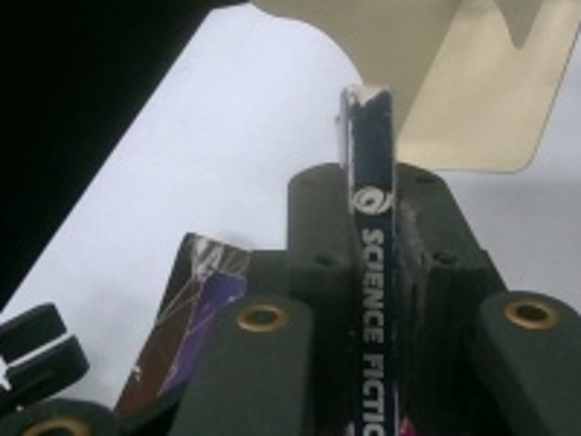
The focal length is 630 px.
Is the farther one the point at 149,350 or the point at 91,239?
the point at 91,239

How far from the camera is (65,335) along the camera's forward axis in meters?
0.44

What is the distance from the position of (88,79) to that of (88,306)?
40.94 inches

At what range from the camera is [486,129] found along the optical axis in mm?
320

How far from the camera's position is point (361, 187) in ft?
0.30

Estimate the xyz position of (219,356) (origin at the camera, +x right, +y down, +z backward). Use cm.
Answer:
(-0.7, 1.4, -6.6)

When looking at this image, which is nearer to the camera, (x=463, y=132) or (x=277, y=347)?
(x=277, y=347)

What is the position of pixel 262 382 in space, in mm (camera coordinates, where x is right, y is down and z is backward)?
(-3, 16, -62)

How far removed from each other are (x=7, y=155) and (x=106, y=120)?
0.23 metres

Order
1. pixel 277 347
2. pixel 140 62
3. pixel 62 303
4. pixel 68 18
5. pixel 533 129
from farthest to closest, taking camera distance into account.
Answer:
pixel 140 62, pixel 68 18, pixel 62 303, pixel 533 129, pixel 277 347

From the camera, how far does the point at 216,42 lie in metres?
0.57

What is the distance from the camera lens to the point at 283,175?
40.0cm

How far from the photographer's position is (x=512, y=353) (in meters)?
0.07

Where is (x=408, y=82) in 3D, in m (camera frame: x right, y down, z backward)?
(0.068, -0.078, -0.360)

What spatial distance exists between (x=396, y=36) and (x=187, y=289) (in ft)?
0.62

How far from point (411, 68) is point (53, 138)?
1.13 meters

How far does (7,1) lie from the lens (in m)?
1.23

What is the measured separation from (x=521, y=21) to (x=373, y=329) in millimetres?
269

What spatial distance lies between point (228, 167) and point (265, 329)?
0.38 meters

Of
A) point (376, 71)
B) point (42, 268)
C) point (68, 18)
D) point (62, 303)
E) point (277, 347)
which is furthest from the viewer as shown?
point (68, 18)

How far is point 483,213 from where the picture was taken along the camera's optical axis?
29.5 cm

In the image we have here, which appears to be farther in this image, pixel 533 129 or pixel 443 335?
pixel 533 129

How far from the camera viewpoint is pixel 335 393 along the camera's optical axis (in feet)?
0.27
